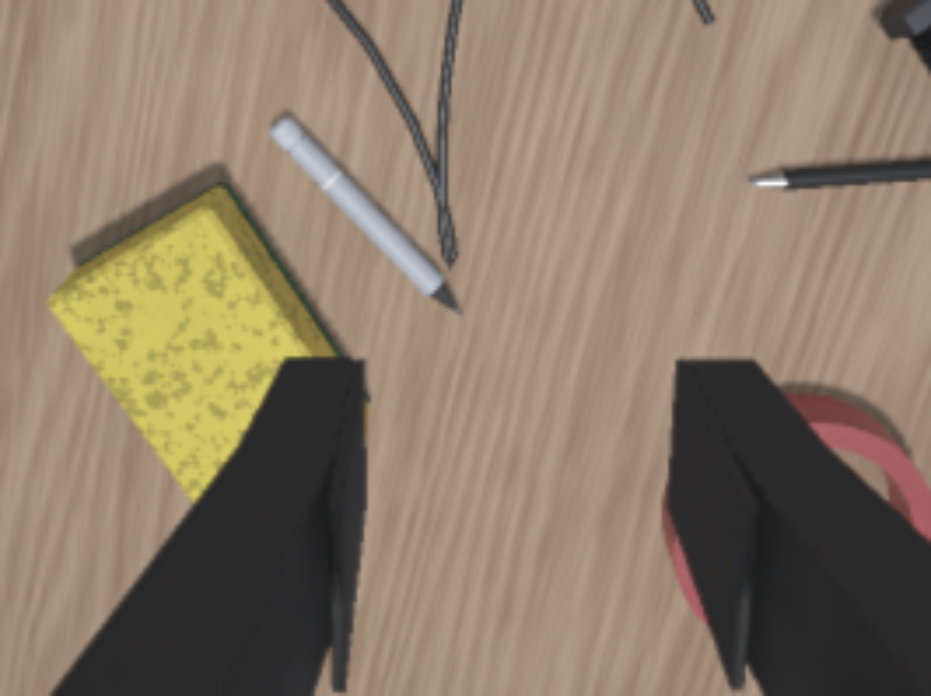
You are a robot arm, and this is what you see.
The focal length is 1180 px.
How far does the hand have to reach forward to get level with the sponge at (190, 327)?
approximately 21.8 cm

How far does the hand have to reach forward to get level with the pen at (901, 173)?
approximately 24.8 cm

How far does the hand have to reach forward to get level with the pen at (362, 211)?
approximately 24.4 cm

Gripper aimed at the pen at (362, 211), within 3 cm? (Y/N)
N

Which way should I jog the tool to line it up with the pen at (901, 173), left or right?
right

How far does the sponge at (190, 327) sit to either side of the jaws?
9.0 cm left

